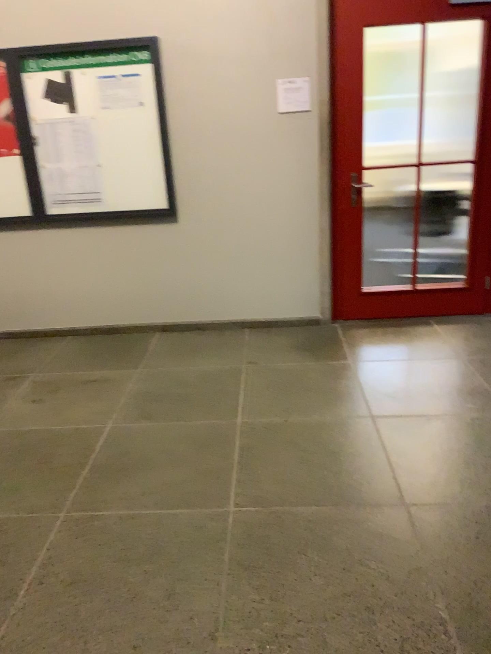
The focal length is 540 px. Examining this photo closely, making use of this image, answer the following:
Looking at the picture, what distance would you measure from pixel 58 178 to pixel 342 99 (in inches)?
79.2

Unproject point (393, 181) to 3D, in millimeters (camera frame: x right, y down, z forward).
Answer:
(1037, -961, 3773)

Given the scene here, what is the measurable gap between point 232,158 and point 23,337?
207 centimetres

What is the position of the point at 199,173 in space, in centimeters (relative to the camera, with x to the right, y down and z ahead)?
(-31, -101, 377)

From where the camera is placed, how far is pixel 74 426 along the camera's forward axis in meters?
2.82

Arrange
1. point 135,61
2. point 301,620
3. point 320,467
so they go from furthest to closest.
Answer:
point 135,61 → point 320,467 → point 301,620

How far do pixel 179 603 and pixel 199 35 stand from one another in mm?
3240

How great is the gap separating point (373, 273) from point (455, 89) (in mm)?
1329

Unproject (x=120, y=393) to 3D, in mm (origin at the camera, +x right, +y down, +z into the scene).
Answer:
(-718, 426, 3143)

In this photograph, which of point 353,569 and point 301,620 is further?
point 353,569

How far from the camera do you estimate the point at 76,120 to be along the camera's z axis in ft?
12.0

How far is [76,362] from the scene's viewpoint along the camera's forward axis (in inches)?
142

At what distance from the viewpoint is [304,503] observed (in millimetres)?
2131

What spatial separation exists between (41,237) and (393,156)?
8.39 ft

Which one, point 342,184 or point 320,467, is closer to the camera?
point 320,467

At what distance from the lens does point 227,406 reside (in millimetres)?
2912

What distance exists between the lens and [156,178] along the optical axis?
3771 mm

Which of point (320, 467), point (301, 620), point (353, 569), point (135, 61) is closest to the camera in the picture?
point (301, 620)

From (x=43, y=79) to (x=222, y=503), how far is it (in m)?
2.98

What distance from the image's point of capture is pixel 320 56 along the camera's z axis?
3543mm

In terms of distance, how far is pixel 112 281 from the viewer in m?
4.03

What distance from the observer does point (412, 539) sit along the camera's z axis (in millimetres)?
1903

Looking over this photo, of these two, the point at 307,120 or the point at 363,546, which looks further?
the point at 307,120
